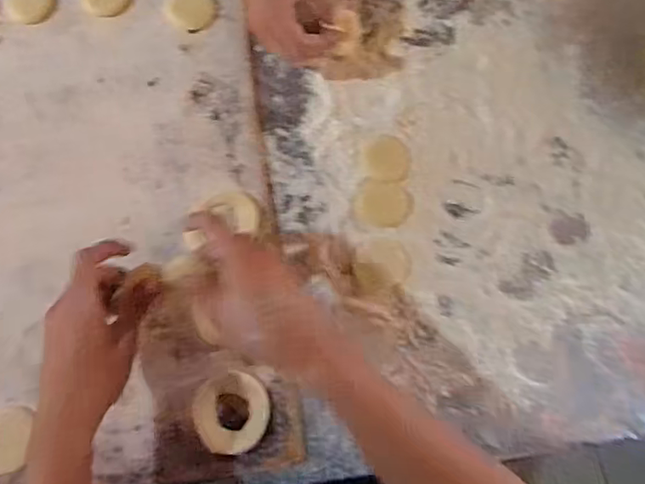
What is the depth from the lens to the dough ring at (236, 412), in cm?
52.6
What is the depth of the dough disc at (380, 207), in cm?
58.1
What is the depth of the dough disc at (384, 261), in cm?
56.9
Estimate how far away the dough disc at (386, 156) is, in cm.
59.2
